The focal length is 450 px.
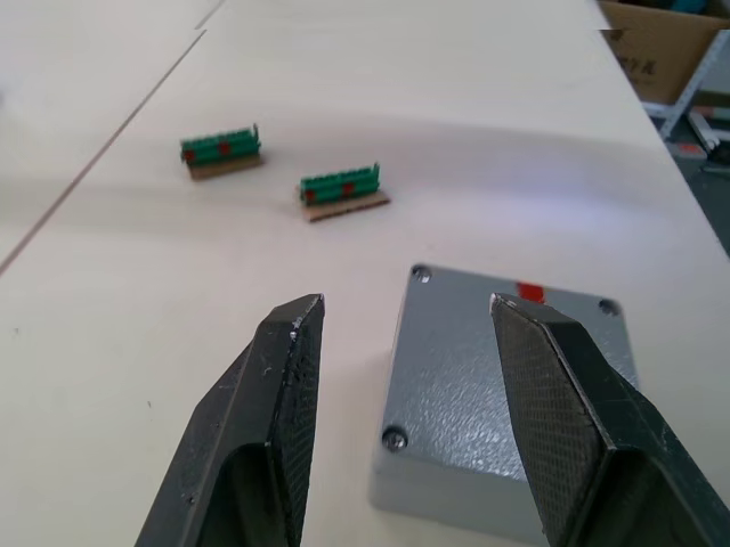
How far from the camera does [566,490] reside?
64 millimetres

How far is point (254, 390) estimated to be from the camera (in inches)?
2.50

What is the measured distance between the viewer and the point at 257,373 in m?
0.07

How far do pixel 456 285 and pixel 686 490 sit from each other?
0.11 m

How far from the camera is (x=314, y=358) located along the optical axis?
84 millimetres

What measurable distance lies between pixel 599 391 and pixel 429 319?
0.09 metres

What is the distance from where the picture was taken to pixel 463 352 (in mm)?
141

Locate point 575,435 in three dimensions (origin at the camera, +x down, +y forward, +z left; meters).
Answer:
(0.023, 0.062, -0.030)

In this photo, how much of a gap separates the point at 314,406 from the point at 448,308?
3.20 inches

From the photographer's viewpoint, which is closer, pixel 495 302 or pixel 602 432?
pixel 602 432

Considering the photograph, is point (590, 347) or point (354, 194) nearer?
point (590, 347)

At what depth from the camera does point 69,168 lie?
272 mm

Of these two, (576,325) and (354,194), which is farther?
(354,194)

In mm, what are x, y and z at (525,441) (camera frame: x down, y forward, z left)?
(31, 80, -29)

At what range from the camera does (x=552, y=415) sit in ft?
0.23

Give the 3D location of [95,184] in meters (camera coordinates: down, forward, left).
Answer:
(-0.051, 0.265, 0.159)

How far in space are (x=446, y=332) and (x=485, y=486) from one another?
0.05m

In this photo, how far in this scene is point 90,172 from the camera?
271mm

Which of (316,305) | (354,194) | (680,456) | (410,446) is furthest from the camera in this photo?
(354,194)

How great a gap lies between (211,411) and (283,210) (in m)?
0.20

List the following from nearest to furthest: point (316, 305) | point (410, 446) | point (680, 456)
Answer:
point (680, 456) → point (316, 305) → point (410, 446)

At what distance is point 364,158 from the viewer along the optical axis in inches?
11.70

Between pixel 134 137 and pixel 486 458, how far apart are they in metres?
0.29
